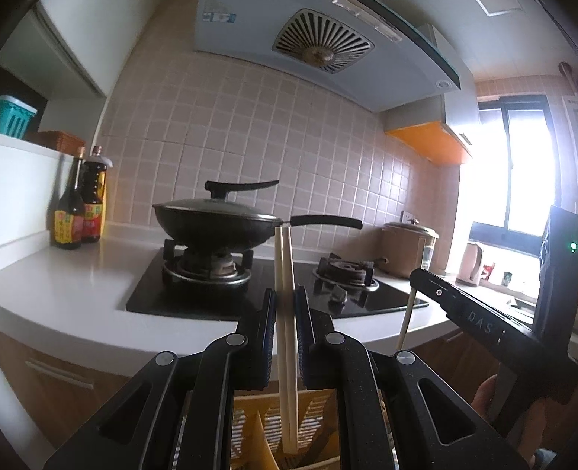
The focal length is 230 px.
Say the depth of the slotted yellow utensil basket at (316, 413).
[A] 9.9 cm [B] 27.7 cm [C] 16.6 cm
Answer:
[C] 16.6 cm
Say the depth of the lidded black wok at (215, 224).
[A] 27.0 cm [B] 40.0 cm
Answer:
[B] 40.0 cm
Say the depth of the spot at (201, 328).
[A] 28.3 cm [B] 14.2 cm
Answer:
[A] 28.3 cm
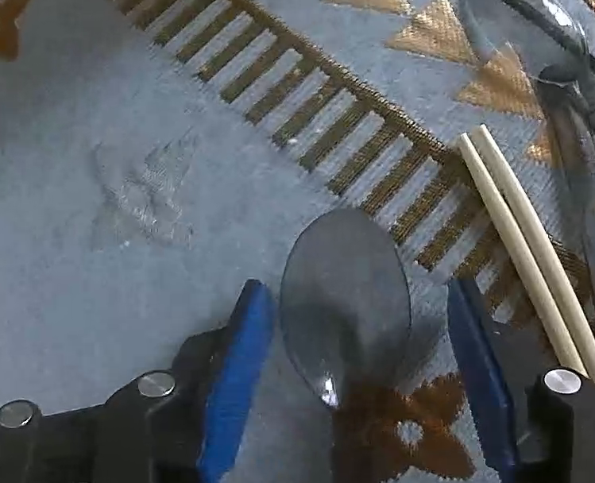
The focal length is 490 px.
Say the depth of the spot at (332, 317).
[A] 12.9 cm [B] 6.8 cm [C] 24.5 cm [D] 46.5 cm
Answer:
[A] 12.9 cm
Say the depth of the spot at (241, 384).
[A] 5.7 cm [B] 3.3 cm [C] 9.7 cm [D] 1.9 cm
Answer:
[C] 9.7 cm
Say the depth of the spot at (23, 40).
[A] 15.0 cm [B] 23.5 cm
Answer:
[A] 15.0 cm
